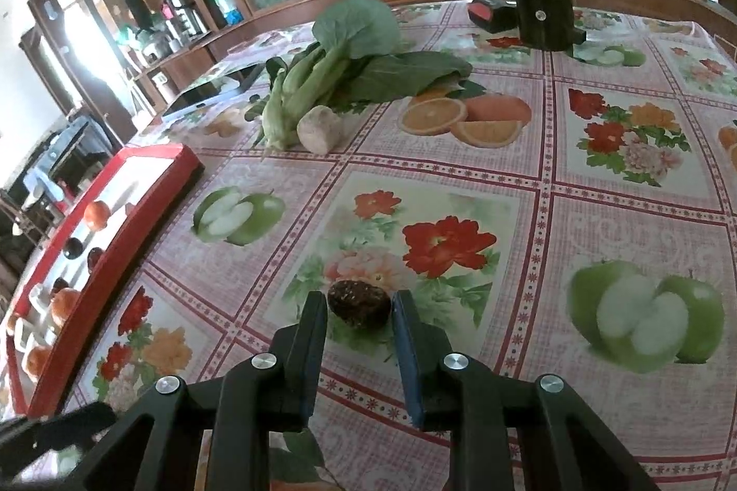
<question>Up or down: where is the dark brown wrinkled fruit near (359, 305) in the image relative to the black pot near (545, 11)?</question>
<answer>Down</answer>
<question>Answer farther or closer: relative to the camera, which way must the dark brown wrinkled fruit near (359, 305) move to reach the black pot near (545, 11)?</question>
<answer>Farther</answer>
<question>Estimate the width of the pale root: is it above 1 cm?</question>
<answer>Yep</answer>
